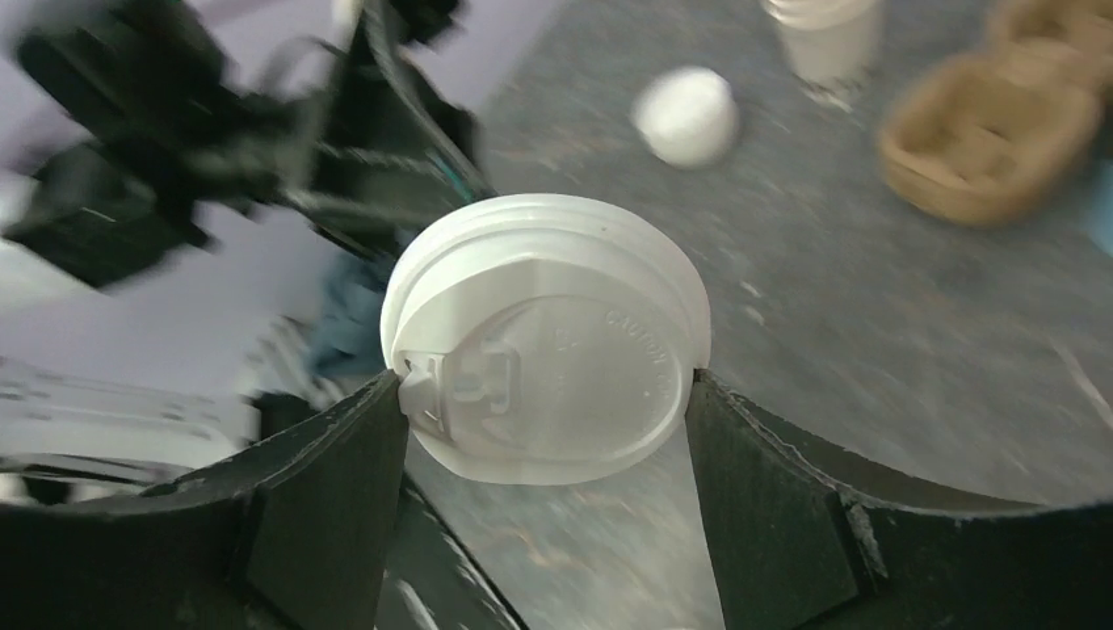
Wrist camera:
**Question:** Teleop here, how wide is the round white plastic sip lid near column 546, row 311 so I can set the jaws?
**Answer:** About 0.083 meters across.

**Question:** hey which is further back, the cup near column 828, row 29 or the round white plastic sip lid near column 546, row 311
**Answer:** That's the cup.

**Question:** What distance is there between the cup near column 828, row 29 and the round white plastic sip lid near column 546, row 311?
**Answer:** Somewhere around 0.457 meters.

